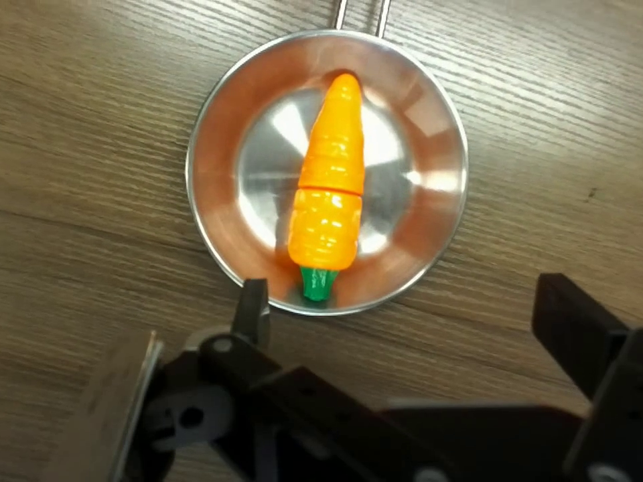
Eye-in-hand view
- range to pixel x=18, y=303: 26cm.
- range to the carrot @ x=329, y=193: 24cm.
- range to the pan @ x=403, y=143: 27cm.
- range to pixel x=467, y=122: 27cm.
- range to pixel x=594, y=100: 28cm.
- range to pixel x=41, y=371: 27cm.
